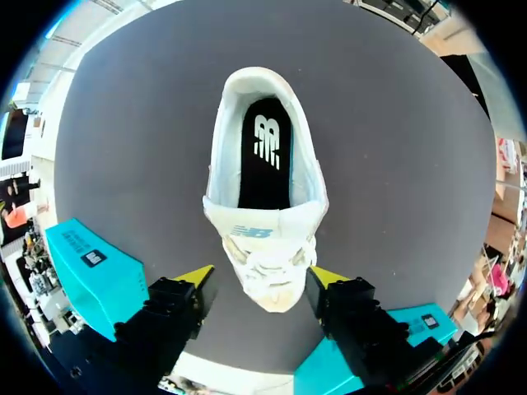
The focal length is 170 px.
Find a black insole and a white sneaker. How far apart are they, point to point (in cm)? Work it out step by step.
Black insole: pixel (266, 129), depth: about 17.6 cm
White sneaker: pixel (266, 203), depth: about 19.3 cm
Difference across the image: about 7.9 cm
Depth difference = 19.3 - 17.6 = 1.7 cm
Straight-line distance = sqrt(difference across the image^2 + depth difference^2) = sqrt(7.9^2 + 1.7^2) = 8.1 cm
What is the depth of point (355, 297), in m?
0.063
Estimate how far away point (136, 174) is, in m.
0.249
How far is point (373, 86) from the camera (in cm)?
18.6
